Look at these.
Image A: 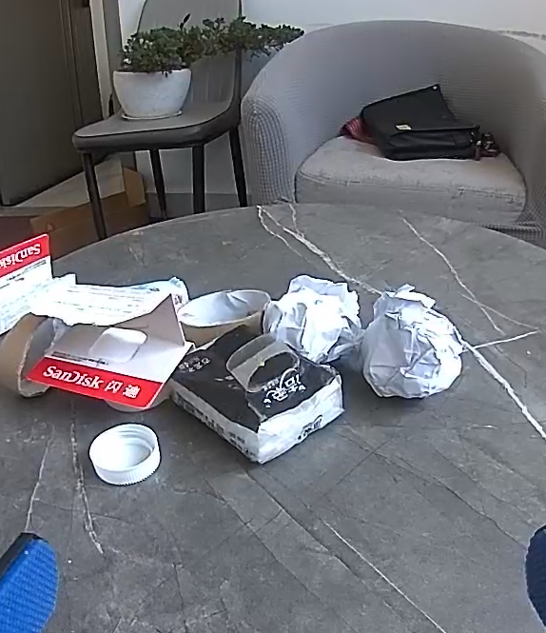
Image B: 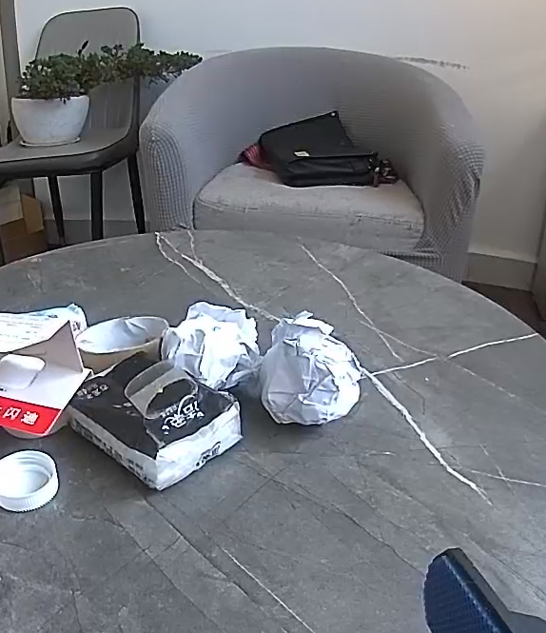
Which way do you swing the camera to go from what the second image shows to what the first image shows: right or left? left
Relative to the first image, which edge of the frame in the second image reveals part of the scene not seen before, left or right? right
